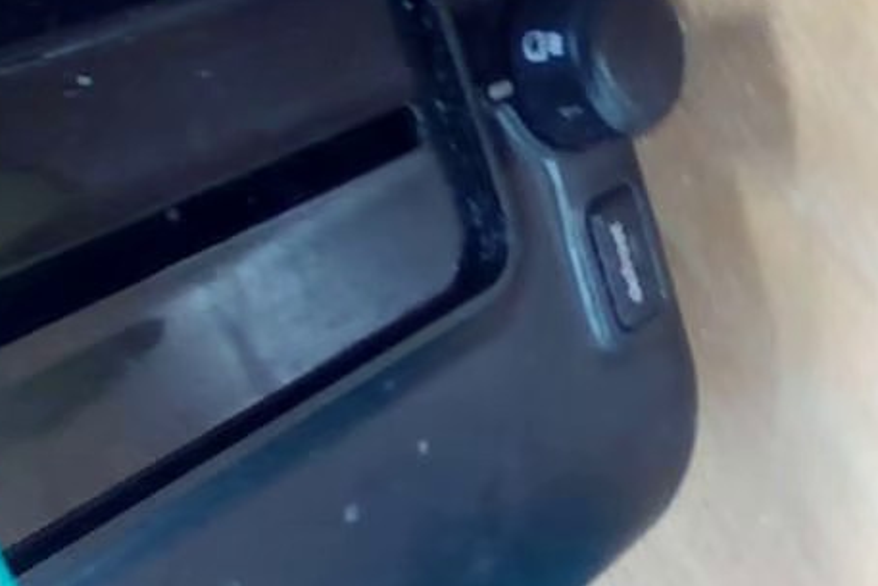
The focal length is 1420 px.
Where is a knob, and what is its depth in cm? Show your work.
Pixel: (592, 16)
Endpoints: (511, 63), (685, 53)
Span in pixels = sqrt((685 - 511)^2 + (63 - 53)^2) = 174 px
Real span ≈ 3.7 cm
Depth = focal length * real span / span in pixels = 1420 * 3.7 / 174 = 30.2 cm
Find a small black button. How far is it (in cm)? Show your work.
Pixel: (617, 218)
Endpoints: (609, 195), (643, 323)
Span in pixels = sqrt((643 - 609)^2 + (323 - 195)^2) = 132 px
Real span ≈ 3.0 cm
Depth = focal length * real span / span in pixels = 1420 * 3.0 / 132 = 32.3 cm
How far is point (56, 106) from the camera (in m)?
0.210
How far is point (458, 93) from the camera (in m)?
0.277
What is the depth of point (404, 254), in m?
0.263
